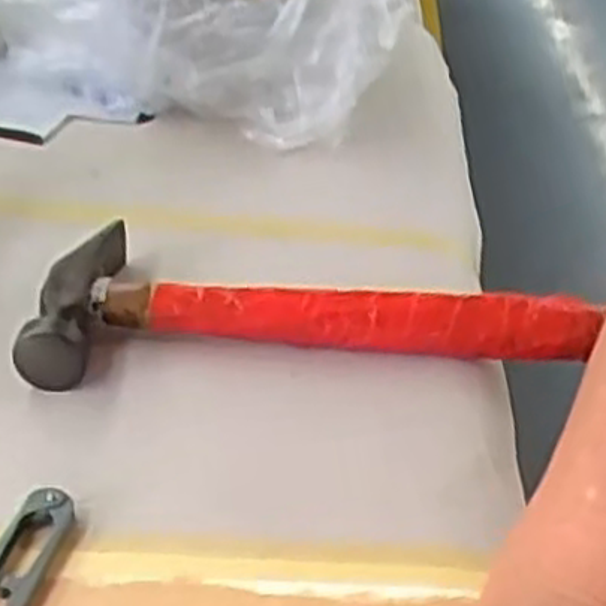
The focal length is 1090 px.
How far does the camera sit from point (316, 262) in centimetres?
53.7

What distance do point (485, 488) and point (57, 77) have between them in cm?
36.9

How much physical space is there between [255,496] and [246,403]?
5.1cm

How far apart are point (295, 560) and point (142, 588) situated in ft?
0.170

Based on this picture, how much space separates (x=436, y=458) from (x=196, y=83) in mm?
284

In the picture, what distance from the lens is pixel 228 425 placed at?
41.9 centimetres

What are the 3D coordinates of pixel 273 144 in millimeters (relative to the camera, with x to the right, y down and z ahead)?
(-16, -85, 597)

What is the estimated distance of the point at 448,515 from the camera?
388 millimetres

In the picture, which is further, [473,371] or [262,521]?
[473,371]

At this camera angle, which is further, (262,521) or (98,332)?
(98,332)

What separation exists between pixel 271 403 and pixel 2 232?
170mm

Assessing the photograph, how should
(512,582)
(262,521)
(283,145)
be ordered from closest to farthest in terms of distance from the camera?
(512,582) → (262,521) → (283,145)

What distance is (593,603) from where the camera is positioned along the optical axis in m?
0.292

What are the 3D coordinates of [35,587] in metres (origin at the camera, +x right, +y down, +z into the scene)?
(-0.087, 0.093, 0.353)

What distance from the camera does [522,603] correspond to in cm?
29.7

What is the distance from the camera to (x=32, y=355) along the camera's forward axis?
42.5 cm

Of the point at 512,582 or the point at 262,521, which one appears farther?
the point at 262,521

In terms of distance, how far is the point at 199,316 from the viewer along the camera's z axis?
17.95 inches

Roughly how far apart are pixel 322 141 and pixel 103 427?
0.772ft

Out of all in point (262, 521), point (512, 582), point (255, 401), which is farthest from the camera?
point (255, 401)

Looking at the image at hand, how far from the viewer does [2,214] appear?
0.550 m

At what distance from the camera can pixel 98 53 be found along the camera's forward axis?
0.616 metres

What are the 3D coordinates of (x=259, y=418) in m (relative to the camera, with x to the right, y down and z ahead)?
(-0.017, 0.045, 0.425)
